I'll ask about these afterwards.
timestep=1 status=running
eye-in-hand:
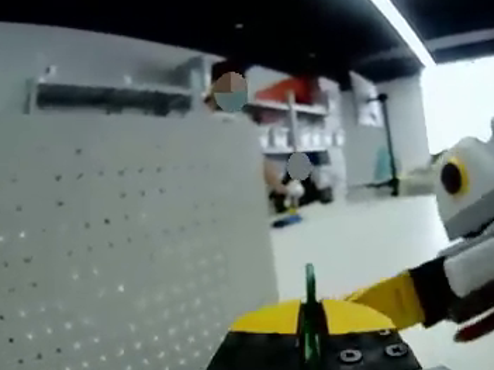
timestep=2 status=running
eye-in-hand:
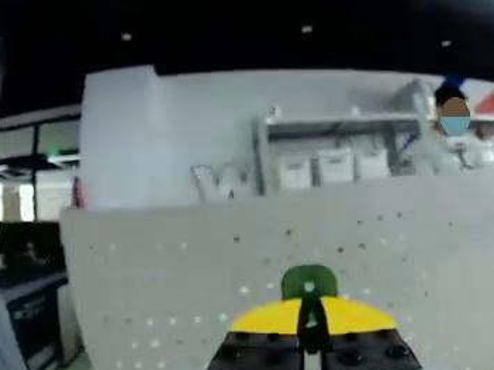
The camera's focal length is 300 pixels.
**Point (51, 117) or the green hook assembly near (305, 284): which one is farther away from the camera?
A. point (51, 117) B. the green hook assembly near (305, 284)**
A. point (51, 117)

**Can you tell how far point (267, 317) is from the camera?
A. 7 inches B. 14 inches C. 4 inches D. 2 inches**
C. 4 inches

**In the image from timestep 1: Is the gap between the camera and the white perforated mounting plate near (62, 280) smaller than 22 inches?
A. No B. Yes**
B. Yes

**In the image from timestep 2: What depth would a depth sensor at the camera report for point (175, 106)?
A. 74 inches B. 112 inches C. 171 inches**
B. 112 inches

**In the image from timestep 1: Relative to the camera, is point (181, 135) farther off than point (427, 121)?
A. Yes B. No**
B. No

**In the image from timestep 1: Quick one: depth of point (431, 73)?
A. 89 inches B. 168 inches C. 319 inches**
B. 168 inches

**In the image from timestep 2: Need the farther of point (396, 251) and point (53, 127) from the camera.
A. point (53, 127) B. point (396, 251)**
A. point (53, 127)

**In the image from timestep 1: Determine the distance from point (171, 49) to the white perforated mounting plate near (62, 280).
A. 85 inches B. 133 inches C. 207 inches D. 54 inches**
B. 133 inches

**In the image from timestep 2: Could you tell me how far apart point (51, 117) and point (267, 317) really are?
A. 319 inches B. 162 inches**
B. 162 inches

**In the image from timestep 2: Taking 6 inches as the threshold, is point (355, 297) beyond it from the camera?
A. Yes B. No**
A. Yes

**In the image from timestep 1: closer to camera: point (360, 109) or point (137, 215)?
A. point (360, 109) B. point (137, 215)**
B. point (137, 215)

